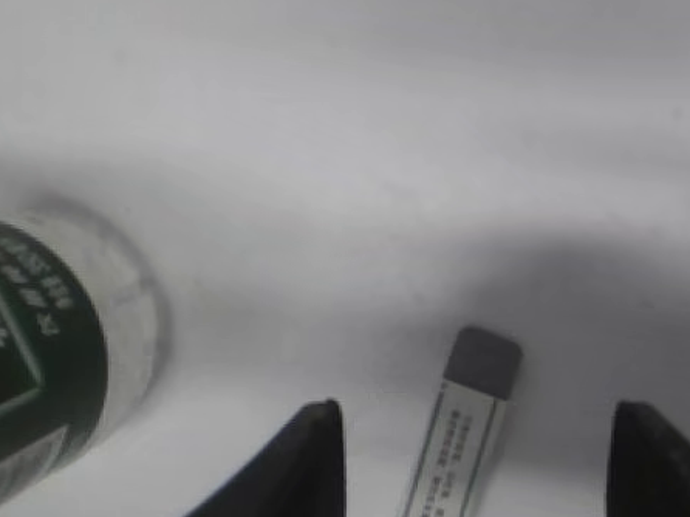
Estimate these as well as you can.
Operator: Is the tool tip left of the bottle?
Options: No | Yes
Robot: No
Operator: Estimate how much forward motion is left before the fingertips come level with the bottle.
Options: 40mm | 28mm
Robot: 28mm
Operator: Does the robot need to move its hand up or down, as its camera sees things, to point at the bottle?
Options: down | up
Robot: up
